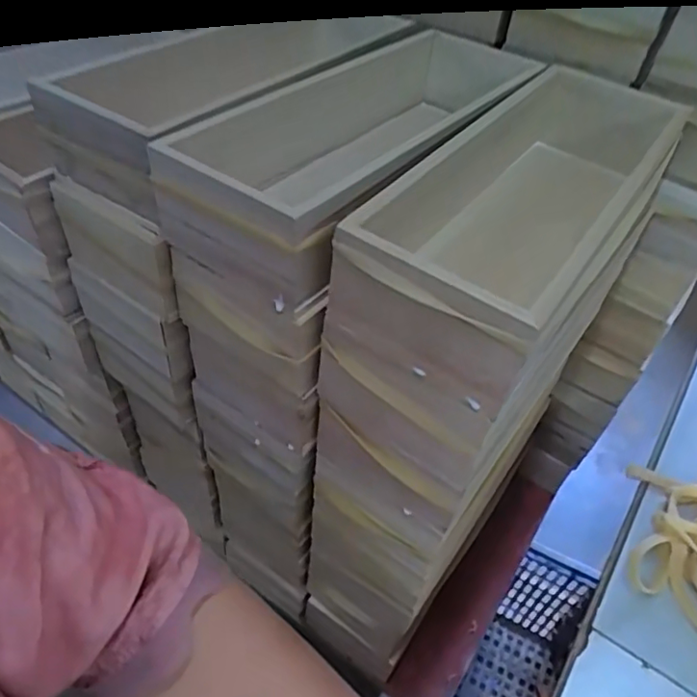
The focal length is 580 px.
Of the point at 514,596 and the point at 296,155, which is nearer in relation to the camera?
the point at 296,155

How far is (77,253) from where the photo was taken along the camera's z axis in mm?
404

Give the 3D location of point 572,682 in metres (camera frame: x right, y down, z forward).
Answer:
(0.147, 0.219, 0.379)

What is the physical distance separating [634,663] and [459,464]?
0.22 m

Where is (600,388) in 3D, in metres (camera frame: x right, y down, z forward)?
(0.261, 0.041, 0.599)

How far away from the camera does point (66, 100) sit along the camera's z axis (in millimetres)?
322

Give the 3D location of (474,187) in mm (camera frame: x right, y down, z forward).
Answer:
(83, -106, 381)

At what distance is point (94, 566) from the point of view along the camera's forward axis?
0.25m

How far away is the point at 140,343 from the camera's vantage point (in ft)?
1.36

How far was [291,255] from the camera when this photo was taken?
0.882 feet

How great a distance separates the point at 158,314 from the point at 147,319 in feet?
0.05

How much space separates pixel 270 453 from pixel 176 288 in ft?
0.45

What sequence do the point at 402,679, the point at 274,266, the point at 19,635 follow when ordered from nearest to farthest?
the point at 19,635 → the point at 274,266 → the point at 402,679

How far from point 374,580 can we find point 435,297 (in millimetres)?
302

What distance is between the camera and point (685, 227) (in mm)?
464

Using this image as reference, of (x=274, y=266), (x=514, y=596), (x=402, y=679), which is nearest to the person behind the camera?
(x=274, y=266)

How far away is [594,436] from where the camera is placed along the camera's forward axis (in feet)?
2.17

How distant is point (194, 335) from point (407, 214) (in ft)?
0.55

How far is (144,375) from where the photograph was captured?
44.6 cm

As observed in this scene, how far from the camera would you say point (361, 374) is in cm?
30.3

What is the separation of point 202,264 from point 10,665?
0.20m

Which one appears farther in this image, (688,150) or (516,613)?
(516,613)

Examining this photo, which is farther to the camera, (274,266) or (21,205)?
(21,205)
